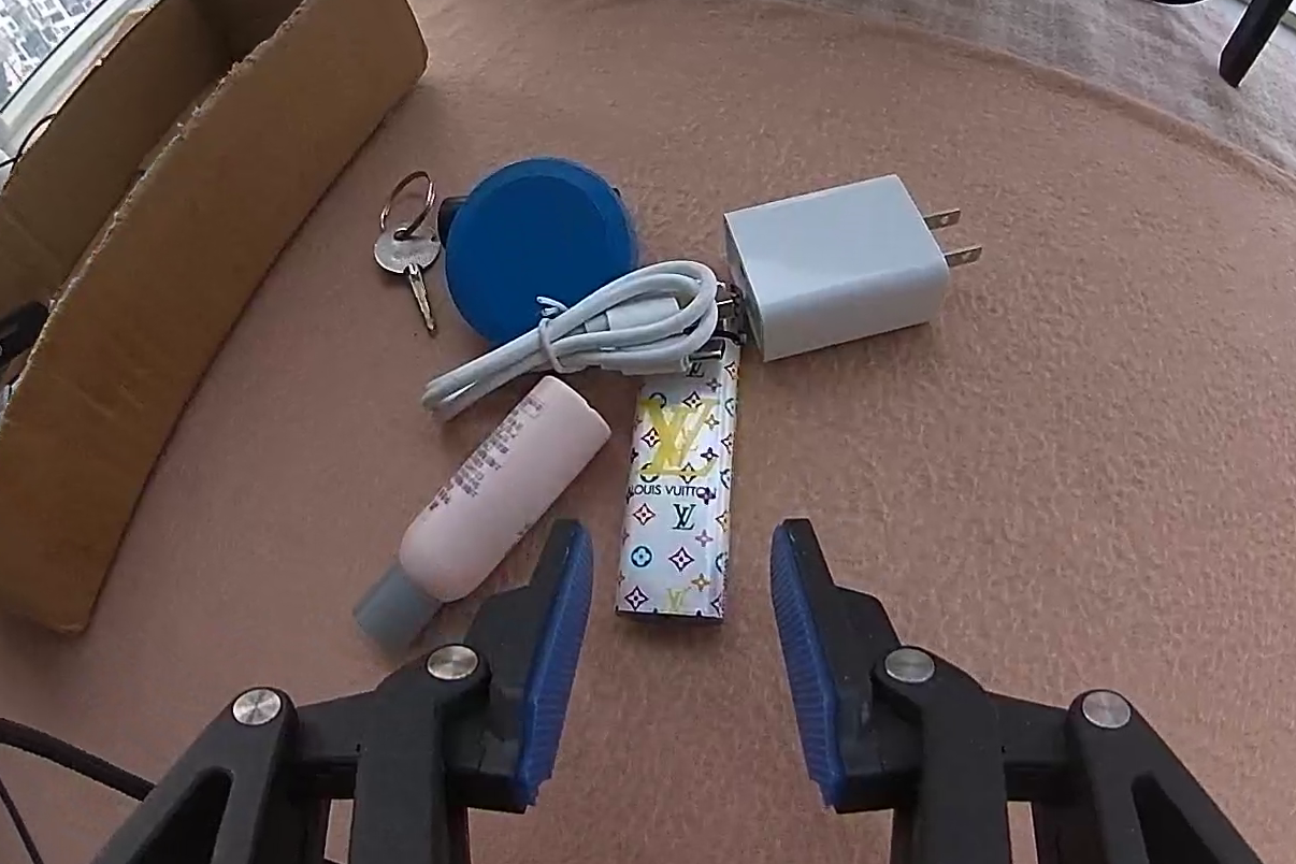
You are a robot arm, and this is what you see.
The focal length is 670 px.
If this photo were rotated 180 degrees, which would then sit nearer the bottom edge, the patterned lighter or the white charger?

the white charger

If the robot grabbed at the view's centre and missed the cardboard box near (172, 288), on which side of the cardboard box near (172, 288) did that attempt land, left or right?

right

From the camera's view, the pink bottle near (505, 492) is on which side of the white charger: left or right?

left

